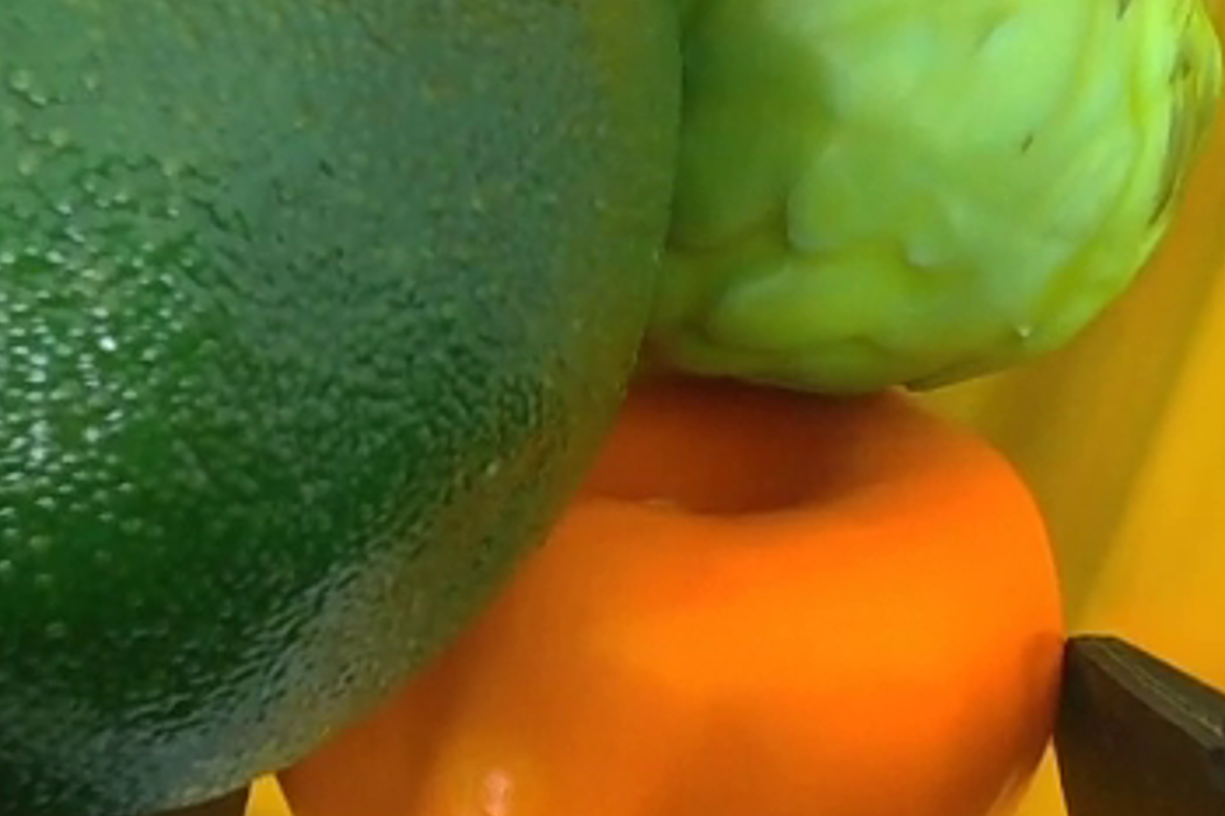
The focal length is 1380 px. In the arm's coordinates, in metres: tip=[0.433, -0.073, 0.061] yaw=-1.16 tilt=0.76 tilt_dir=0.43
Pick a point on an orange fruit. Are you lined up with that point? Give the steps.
Orange fruit: at (687, 702)
Where the gripper would land, going straight down: (654, 666)
Gap right in the picture ≈ 0.004 m
Gap up in the picture ≈ 0.007 m (measured parallel to the ground, though from here the point appears below the landing spot)
Picture right, in the arm's axes = (cos(yaw), sin(yaw)) = (cos(-1.16), sin(-1.16)) = (0.399, -0.917)
Picture up, in the arm's axes = (-sin(yaw), cos(yaw)) = (0.917, 0.399)
Move = gap right × picture right + gap up × picture up = 0.004 × (0.399, -0.917) + 0.007 × (0.917, 0.399) = (0.008, -0.001) m
New position = tip + move = (0.433, -0.073) + (0.008, -0.001) = (0.441, -0.074) m
Length of the move = √(0.008² + (-0.001)²) = 0.008 m
Lined up (within 0.02 m)? 0.008 < 0.02, so yes
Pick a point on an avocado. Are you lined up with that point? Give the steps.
Avocado: at (89, 246)
Where the gripper would land, going straight down: (654, 666)
Gap right in the picture ≈ -0.027 m
Gap up in the picture ≈ 0.040 m
Picture right, in the arm's axes = (cos(yaw), sin(yaw)) = (cos(-1.16), sin(-1.16)) = (0.399, -0.917)
Picture up, in the arm's axes = (-sin(yaw), cos(yaw)) = (0.917, 0.399)
Move = gap right × picture right + gap up × picture up = -0.027 × (0.399, -0.917) + 0.040 × (0.917, 0.399) = (0.026, 0.041) m
New position = tip + move = (0.433, -0.073) + (0.026, 0.041) = (0.459, -0.032) m
Length of the move = √(0.026² + 0.041²) = 0.049 m
Lined up (within 0.02 m)? 0.049 ≥ 0.02, so no
